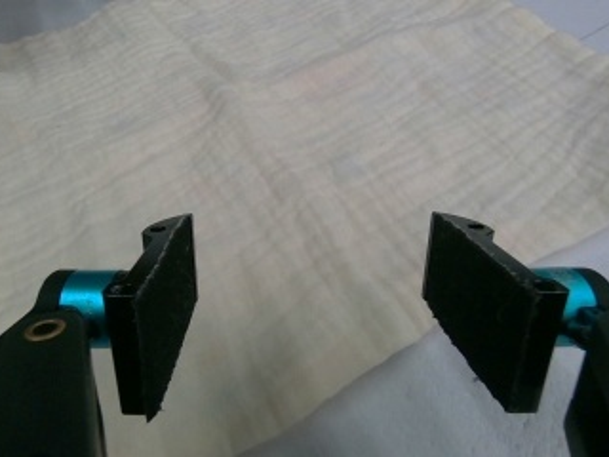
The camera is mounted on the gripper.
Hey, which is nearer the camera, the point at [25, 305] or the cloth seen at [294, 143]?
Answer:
The point at [25, 305]
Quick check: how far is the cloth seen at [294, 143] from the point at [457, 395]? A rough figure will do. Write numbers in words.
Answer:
Twelve centimetres
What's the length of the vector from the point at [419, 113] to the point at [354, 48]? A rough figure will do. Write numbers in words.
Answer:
Six centimetres
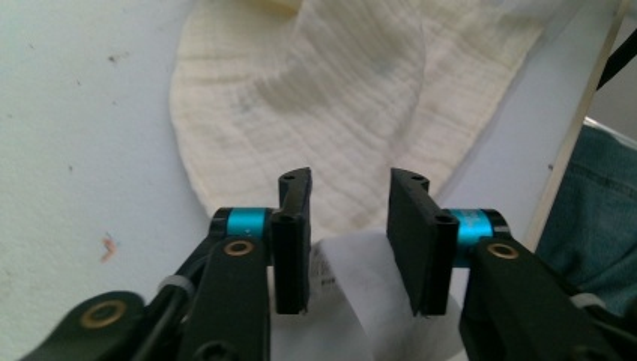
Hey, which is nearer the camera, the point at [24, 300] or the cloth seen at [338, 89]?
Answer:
The point at [24, 300]
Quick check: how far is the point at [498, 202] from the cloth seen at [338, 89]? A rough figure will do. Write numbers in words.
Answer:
Eleven centimetres
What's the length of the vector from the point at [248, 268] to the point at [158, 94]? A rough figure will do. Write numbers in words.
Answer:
Seventeen centimetres
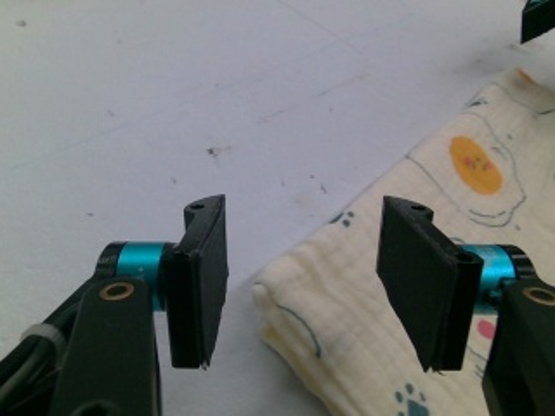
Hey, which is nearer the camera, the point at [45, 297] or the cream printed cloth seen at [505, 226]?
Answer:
The point at [45, 297]
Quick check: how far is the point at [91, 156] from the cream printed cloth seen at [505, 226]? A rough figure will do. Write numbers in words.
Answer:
Twenty-one centimetres
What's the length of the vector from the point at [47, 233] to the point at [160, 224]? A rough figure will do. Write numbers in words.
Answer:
Four centimetres
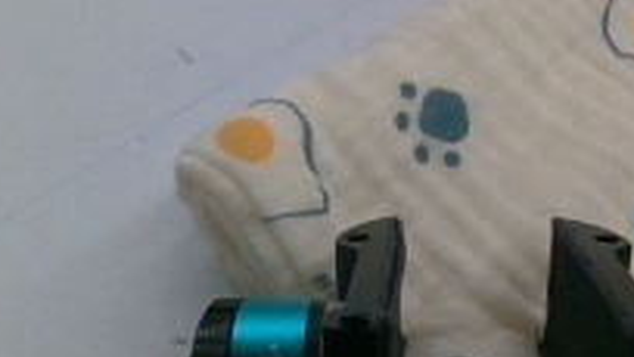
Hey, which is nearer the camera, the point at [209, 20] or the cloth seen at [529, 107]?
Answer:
The cloth seen at [529, 107]
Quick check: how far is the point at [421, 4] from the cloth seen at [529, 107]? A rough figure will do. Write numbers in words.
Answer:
Six centimetres
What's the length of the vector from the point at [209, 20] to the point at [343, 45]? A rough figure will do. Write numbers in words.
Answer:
Three centimetres
